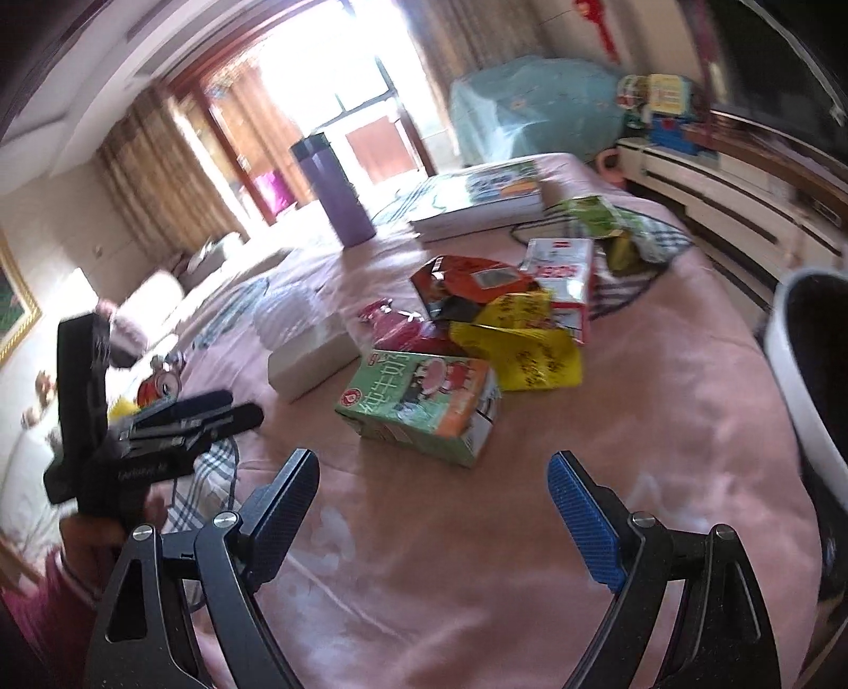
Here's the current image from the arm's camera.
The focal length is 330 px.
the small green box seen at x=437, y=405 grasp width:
5.1 cm
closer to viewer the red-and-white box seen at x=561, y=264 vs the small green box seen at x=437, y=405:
the small green box
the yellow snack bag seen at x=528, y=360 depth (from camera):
16.4 cm
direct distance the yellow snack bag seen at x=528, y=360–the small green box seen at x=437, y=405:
5.2 cm
